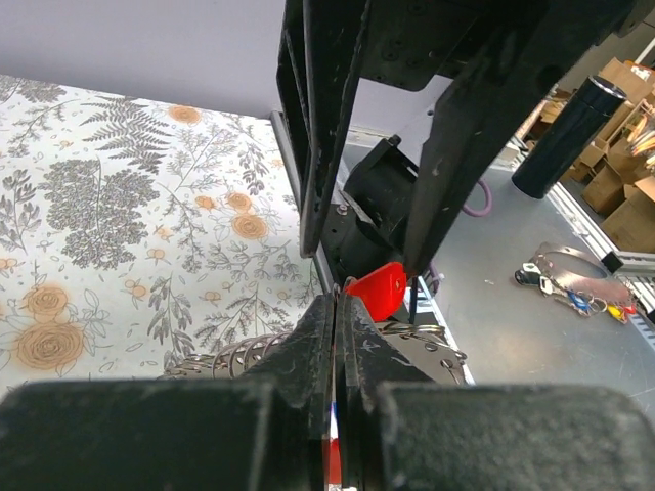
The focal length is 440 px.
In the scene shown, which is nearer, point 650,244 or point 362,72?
point 362,72

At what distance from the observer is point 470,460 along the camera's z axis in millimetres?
29

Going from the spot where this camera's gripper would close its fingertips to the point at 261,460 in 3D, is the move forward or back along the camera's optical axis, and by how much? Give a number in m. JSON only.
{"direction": "back", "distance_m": 0.115}

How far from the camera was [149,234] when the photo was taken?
436mm

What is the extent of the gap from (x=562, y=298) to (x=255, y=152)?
1.512 feet

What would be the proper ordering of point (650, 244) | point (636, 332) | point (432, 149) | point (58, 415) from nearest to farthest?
1. point (58, 415)
2. point (432, 149)
3. point (636, 332)
4. point (650, 244)

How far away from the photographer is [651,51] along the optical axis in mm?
3504

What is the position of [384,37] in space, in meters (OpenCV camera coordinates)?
(0.020, -0.073, 0.154)

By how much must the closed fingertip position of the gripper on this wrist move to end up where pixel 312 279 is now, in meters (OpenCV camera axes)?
(-0.020, 0.016, 0.317)

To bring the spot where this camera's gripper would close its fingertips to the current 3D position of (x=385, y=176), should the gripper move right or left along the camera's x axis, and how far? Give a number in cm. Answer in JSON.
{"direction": "right", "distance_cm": 4.7}

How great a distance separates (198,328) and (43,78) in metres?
0.418

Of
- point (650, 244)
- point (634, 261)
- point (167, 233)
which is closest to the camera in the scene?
point (167, 233)

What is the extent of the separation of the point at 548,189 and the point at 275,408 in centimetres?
84.4

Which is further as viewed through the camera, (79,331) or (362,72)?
(79,331)

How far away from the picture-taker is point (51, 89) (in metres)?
0.542

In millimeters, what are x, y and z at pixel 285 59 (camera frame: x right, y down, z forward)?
(-16, -72, 171)

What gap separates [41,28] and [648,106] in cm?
372.8

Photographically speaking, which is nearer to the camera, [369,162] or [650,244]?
[369,162]

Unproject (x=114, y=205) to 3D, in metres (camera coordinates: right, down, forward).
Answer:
(-0.212, -0.040, 0.447)

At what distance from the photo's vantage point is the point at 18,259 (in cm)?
37.3

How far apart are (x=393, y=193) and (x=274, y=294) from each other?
15.3 cm

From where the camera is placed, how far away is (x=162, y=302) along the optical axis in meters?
0.388

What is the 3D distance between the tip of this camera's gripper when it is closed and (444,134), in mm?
71

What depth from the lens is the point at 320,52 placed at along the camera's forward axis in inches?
4.80

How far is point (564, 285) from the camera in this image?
1.989ft

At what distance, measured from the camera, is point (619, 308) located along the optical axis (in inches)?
24.08

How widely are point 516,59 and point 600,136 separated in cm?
367.9
